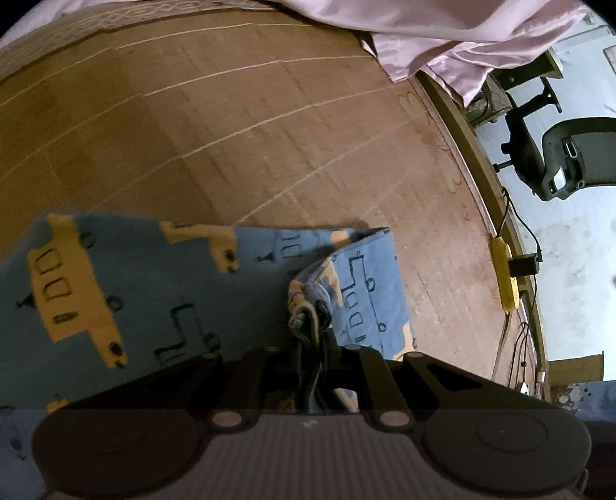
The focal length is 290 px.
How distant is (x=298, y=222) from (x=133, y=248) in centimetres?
12.4

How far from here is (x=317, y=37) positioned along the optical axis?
0.266 metres

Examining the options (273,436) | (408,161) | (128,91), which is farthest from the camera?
(408,161)

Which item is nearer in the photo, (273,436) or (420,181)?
(273,436)

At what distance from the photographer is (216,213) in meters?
0.177

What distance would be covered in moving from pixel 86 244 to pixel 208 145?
4.20 inches

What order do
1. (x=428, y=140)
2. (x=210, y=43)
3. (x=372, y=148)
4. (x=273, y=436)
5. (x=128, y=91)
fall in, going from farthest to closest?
(x=428, y=140) > (x=372, y=148) > (x=210, y=43) > (x=128, y=91) > (x=273, y=436)

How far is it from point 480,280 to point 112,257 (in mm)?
506

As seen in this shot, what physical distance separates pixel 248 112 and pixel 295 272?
0.438ft

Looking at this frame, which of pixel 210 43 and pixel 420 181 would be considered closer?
pixel 210 43

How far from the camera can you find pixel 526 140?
895 millimetres

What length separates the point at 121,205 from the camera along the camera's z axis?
0.138 meters

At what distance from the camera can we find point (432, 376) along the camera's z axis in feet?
0.246

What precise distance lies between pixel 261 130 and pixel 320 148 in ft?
0.201

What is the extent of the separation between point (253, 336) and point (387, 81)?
39.8cm

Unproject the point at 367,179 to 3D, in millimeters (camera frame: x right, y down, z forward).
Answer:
(57, -88, 280)

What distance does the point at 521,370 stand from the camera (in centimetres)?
54.0

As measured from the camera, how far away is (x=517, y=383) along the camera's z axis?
1.692ft

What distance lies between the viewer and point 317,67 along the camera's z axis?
0.256 meters

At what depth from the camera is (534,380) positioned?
0.622 meters

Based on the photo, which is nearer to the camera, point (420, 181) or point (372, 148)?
point (372, 148)

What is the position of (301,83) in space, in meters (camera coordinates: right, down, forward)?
(-0.012, -0.179, 0.239)

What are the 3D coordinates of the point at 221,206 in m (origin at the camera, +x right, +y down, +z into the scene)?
(-0.061, -0.039, 0.180)
